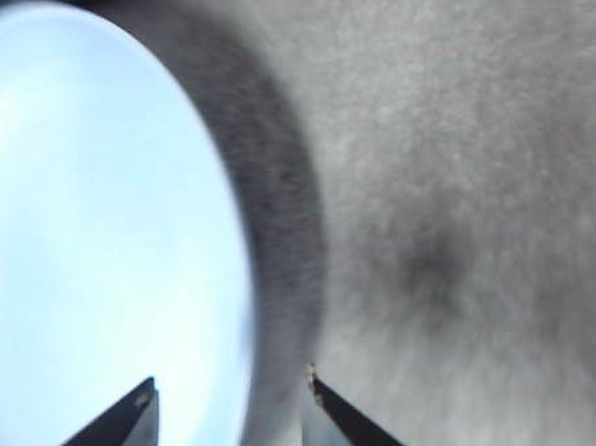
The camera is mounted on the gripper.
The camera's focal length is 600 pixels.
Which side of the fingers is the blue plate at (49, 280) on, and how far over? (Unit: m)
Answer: 0.07 m to the left
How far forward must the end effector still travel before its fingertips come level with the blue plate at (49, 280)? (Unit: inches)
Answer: 4 in
